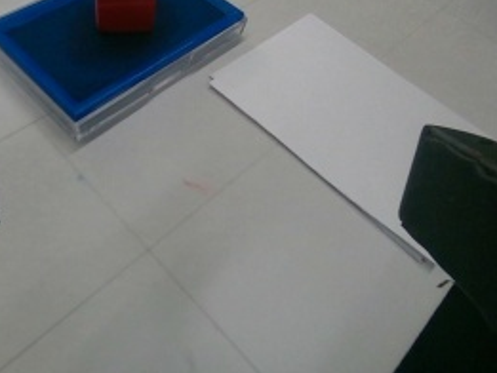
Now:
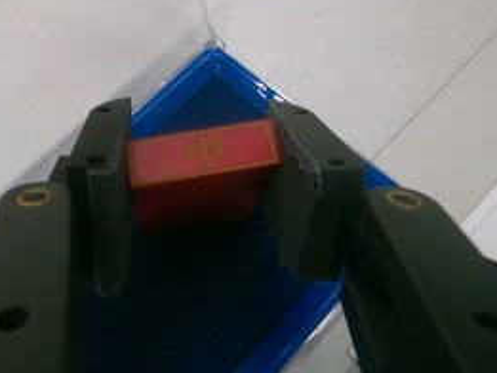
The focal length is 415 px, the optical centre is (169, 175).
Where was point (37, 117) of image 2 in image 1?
out of view
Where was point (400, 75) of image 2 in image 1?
out of view
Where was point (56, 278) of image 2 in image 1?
on the gripper
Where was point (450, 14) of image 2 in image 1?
out of view
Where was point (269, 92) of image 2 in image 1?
out of view
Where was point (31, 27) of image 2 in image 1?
out of view
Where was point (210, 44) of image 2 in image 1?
out of view
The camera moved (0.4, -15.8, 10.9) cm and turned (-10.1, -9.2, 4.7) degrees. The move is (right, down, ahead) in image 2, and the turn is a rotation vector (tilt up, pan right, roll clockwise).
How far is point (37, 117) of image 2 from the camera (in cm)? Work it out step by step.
In image 1: out of view, so can't triangulate
Depth by eye ≈ 15.6 cm
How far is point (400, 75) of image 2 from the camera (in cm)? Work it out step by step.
In image 1: out of view, so can't triangulate
Depth by eye ≈ 15.1 cm
